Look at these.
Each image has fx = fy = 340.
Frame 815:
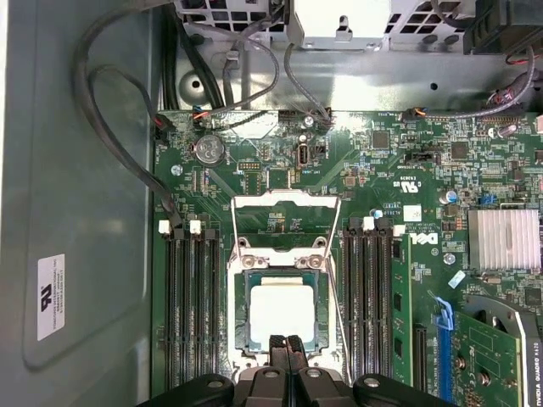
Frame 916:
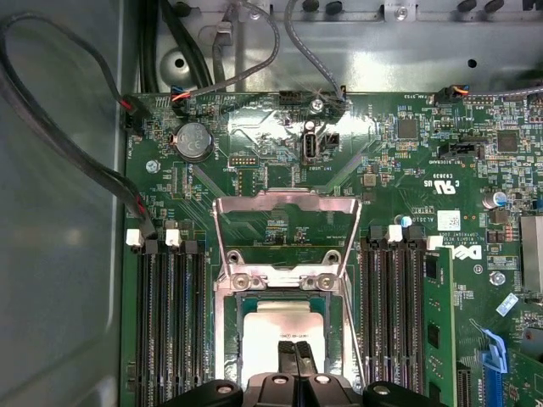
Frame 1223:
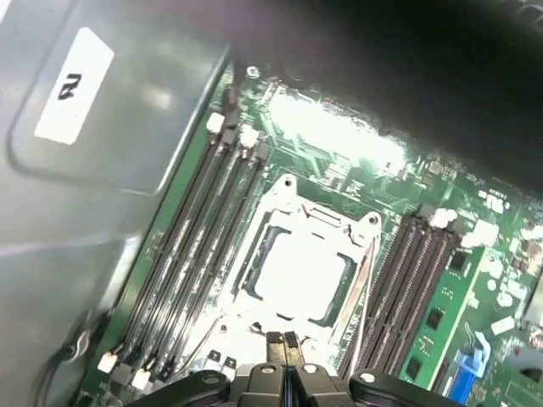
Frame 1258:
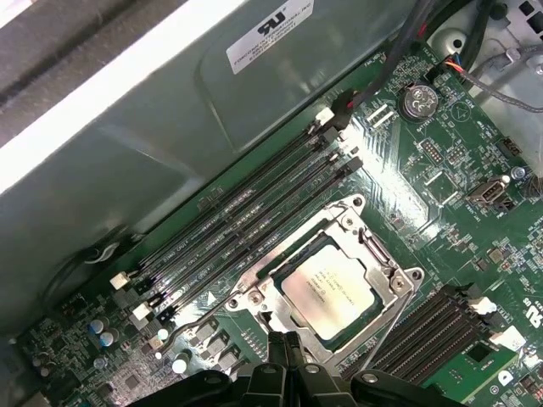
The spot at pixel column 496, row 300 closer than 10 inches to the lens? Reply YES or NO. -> YES
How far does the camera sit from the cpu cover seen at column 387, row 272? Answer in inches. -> ~7.7 inches
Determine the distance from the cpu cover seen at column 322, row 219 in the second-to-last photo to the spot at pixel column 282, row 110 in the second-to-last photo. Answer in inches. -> ~2.7 inches
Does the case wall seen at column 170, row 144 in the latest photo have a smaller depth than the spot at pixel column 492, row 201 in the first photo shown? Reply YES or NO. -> YES
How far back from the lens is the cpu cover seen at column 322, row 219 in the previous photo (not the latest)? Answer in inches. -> ~7.7 inches
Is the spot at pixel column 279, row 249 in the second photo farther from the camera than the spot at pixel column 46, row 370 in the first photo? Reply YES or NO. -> YES
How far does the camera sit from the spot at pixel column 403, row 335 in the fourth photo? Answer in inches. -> ~7.6 inches
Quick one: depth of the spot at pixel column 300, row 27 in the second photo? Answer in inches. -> ~8.4 inches
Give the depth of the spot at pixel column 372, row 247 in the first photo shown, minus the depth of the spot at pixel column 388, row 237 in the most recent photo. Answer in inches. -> 1.4 inches
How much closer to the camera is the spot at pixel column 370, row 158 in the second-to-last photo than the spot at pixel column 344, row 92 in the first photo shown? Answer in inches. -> 2.2 inches
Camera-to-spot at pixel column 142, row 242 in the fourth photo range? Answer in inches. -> ~7.7 inches
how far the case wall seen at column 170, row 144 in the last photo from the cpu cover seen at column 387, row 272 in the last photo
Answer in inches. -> ~5.6 inches
